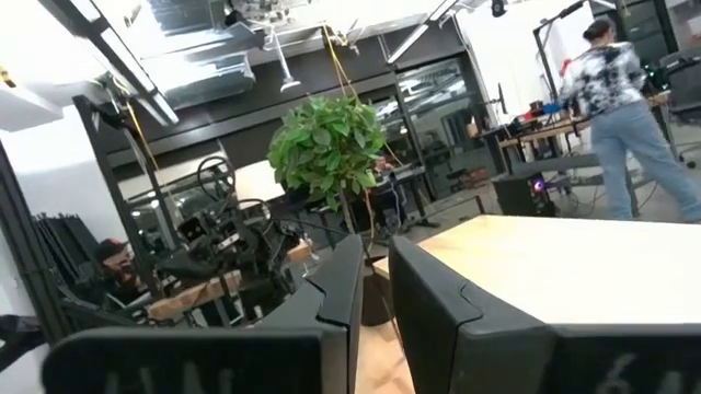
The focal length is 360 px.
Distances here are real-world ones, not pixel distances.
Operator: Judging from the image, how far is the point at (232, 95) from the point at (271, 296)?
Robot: about 3.33 m
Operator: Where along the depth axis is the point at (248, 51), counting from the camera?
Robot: about 3.23 m
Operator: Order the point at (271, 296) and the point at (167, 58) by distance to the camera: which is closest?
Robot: the point at (271, 296)
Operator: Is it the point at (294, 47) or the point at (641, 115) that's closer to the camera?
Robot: the point at (641, 115)
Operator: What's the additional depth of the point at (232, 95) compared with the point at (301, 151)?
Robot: about 3.07 m
